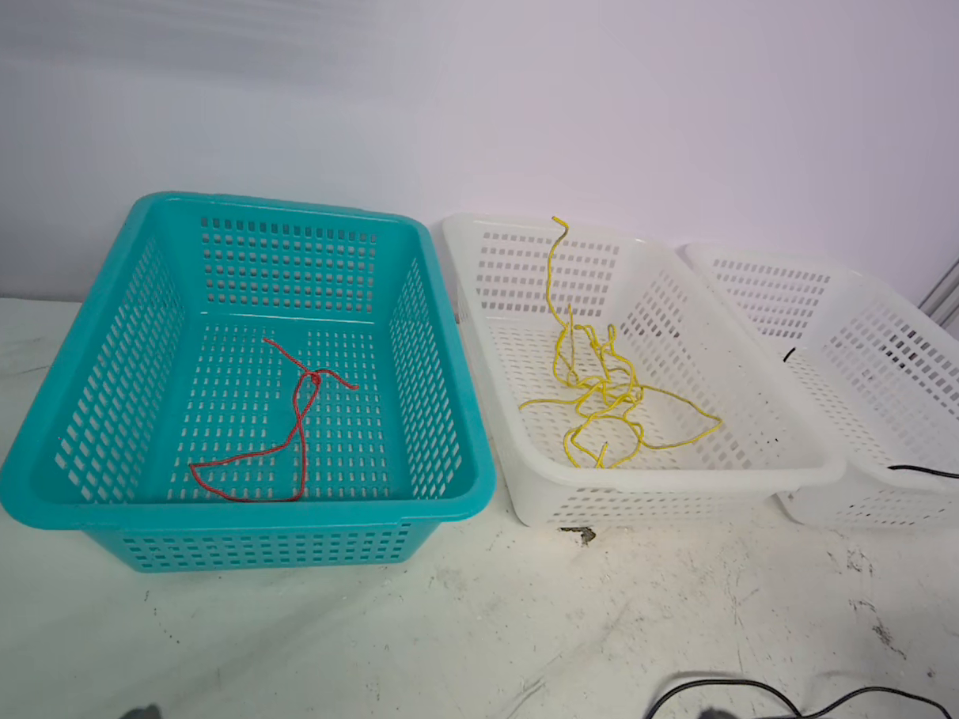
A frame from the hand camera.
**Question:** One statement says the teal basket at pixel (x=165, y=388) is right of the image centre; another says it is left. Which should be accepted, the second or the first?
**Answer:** the second

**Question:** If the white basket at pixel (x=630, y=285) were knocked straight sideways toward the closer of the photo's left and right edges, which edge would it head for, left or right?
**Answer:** right

